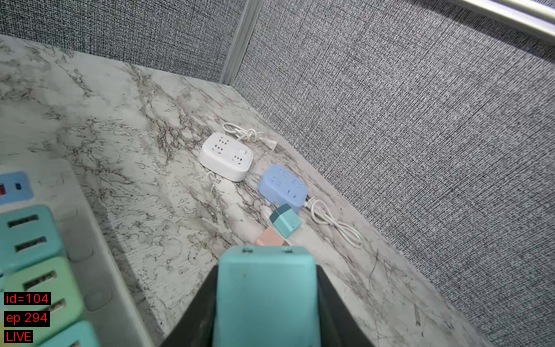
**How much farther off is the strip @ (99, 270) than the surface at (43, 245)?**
Approximately 4.1 cm.

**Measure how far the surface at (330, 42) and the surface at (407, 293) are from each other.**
approx 62.3 cm

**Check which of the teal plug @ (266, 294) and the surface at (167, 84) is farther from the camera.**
The surface at (167, 84).

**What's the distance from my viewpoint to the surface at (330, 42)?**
That's 57.8 cm.

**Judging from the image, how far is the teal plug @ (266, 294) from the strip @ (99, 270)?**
Estimated: 17.4 cm.

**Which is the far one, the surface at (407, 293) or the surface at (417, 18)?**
The surface at (417, 18) lies farther out.

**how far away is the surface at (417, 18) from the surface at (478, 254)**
Straight line: 52.8 cm.

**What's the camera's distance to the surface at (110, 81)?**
Looks like 41.6 cm.

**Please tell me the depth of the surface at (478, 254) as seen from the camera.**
Somewhere near 44.2 cm.

